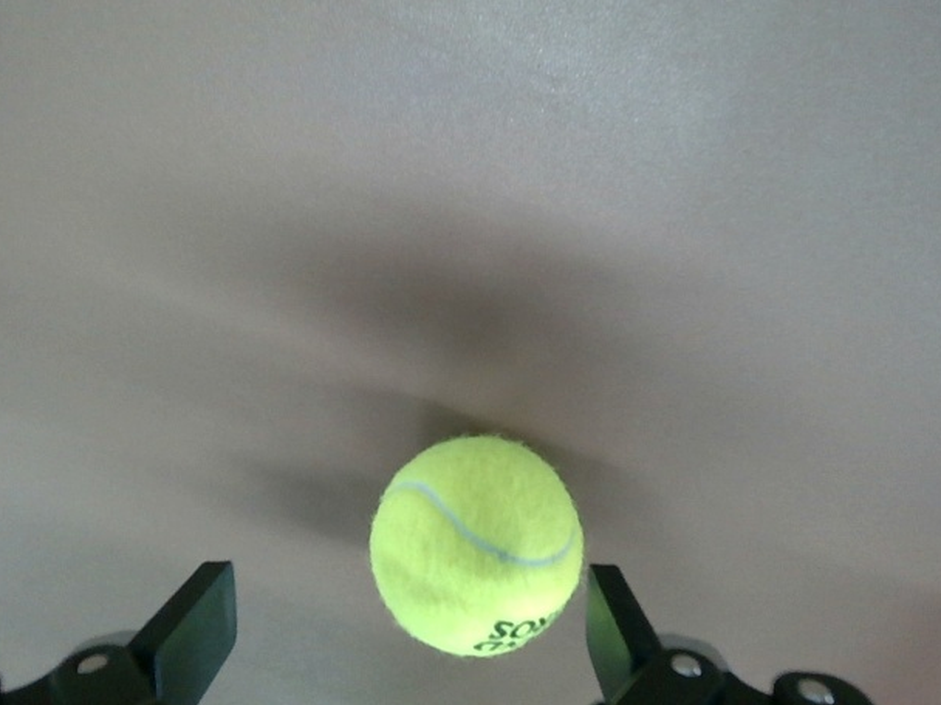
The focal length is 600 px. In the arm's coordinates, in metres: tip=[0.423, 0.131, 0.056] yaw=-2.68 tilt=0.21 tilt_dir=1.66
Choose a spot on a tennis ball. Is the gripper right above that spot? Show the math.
Tennis ball: pixel (475, 544)
Where the gripper would land: (420, 568)
Gap right in the image: about 0.016 m
Gap up in the image: about 0.008 m
Image right, in the arm's axes = (cos(yaw), sin(yaw)) = (cos(-2.68), sin(-2.68)) = (-0.895, -0.445)
Image up, in the arm's axes = (-sin(yaw), cos(yaw)) = (0.445, -0.895)
Move = gap right * image right + gap up * image up = 0.016 * (-0.895, -0.445) + 0.008 * (0.445, -0.895) = (-0.011, -0.014) m
Goal = tip + move = (0.423, 0.131) + (-0.011, -0.014) = (0.412, 0.117) m
Distance to move = sqrt((-0.011)^2 + (-0.014)^2) = 0.018 m
Lined up (within 0.02 m)? 0.018 < 0.02, so yes
